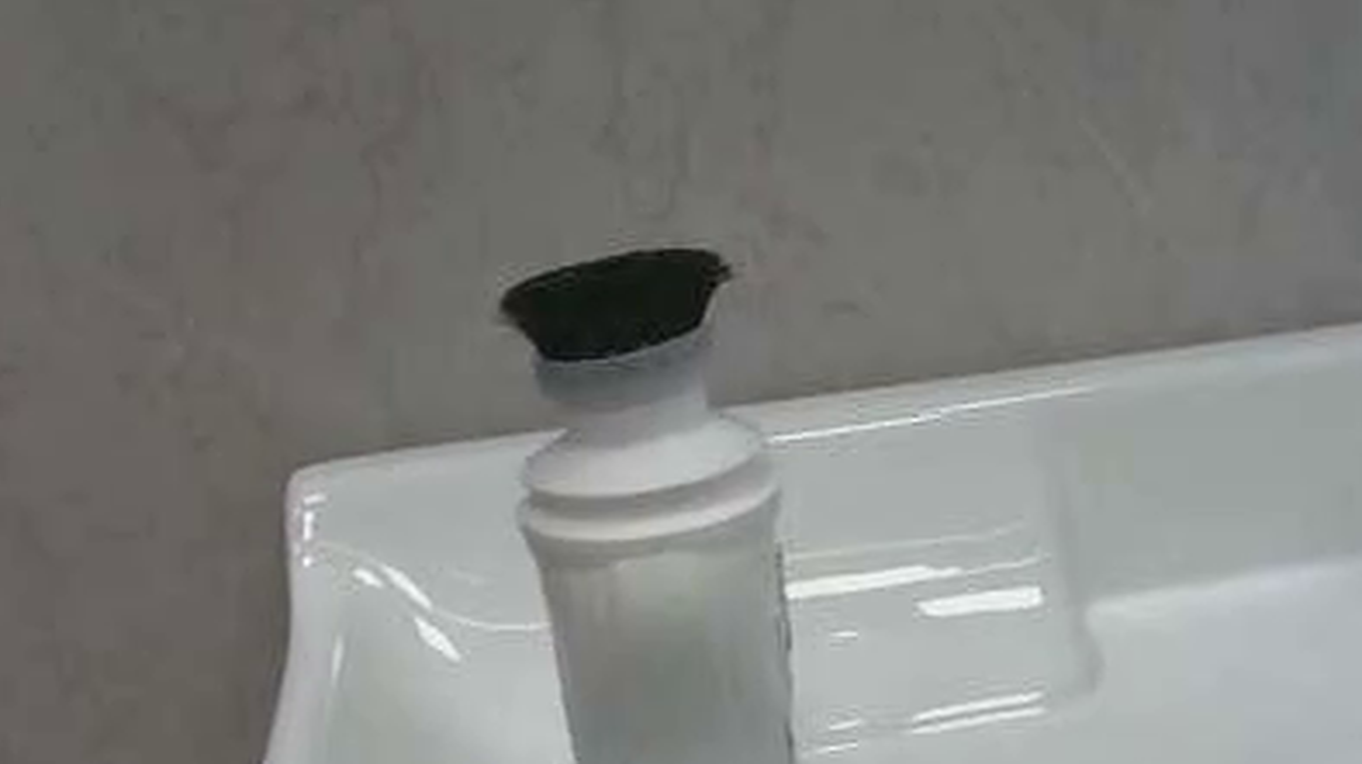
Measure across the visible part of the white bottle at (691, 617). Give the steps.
Real span ~ 3.5 cm
Endpoints: (552, 629), (787, 610)
Span in pixels = sqrt((787 - 552)**2 + (629 - 610)**2) = 236 px
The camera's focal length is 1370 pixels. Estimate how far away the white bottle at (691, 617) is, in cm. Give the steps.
Depth = focal length * real span / span in pixels = 1370 * 3.5 / 236 = 20.3 cm
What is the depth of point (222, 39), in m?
0.350
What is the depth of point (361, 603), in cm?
36.0
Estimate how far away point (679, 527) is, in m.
0.189
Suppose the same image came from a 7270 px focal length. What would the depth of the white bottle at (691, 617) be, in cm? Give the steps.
Depth = focal length * real span / span in pixels = 7270 * 3.5 / 236 = 107.8 cm
